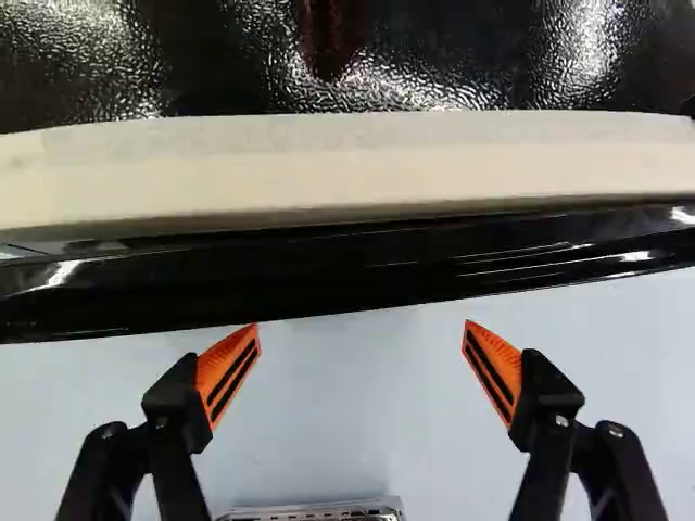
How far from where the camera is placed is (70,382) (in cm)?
80.4

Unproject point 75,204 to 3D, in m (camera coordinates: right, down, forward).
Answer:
(-0.128, -0.031, 0.113)

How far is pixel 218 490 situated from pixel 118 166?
103.0cm

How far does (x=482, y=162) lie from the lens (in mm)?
133

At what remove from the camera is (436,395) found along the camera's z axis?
2.860 feet

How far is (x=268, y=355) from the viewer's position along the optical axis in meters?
0.866

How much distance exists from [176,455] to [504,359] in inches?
5.85

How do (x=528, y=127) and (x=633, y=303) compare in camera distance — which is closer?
(x=528, y=127)

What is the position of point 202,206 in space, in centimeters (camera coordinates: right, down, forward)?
(-7.1, -3.0, 11.7)

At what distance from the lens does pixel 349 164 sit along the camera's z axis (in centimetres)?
12.7

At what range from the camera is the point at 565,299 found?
964mm

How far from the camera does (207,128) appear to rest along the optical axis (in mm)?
124

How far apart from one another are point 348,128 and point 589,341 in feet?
4.023

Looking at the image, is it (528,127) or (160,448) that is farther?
(528,127)

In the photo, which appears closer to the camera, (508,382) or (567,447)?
(567,447)

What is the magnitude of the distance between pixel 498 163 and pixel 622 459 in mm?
133

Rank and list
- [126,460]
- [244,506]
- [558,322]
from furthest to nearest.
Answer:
[558,322]
[244,506]
[126,460]

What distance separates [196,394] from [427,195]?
14.1 cm

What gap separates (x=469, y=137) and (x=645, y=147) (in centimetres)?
10.8

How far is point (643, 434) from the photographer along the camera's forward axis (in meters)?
0.895

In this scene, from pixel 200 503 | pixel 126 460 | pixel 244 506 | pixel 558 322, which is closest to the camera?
pixel 200 503

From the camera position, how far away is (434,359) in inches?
35.21

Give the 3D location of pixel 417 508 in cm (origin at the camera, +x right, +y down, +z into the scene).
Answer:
(18.8, 74.5, 80.7)
